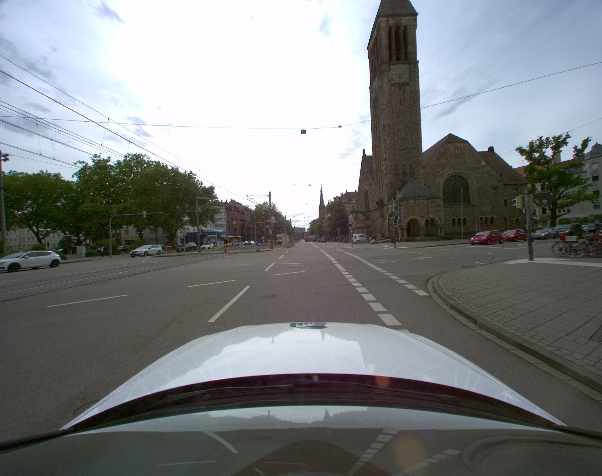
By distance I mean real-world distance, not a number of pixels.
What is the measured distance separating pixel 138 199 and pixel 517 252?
56713 millimetres

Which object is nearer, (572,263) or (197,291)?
(197,291)

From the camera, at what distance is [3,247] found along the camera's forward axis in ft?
89.7

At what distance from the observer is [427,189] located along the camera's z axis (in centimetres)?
3704

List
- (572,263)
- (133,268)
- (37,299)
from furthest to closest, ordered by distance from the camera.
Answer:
1. (133,268)
2. (572,263)
3. (37,299)

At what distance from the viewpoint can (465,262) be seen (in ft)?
36.3

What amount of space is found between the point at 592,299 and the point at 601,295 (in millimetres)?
492

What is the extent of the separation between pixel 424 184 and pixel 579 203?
56.8 metres

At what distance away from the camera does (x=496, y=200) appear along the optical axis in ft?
141

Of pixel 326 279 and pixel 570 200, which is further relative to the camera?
pixel 570 200

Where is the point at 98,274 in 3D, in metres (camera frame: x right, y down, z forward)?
(-10.13, 1.81, 11.02)

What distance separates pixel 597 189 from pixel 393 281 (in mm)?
89997

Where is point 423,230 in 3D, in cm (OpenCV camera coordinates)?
(2171, -117, 4115)

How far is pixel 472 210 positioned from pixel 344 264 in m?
43.7

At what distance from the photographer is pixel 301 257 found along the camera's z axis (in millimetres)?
16132

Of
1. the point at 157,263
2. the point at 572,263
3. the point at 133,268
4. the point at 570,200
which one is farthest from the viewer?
the point at 570,200

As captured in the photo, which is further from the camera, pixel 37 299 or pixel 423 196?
pixel 423 196

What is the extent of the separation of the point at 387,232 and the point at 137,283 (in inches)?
1576

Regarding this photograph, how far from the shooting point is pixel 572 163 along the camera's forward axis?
171 ft

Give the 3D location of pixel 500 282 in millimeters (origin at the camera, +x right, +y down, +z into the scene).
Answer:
(5269, 1209, 6083)

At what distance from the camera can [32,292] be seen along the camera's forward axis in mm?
7086

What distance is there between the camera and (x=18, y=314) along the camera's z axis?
4834 mm

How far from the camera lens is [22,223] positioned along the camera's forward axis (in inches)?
2255
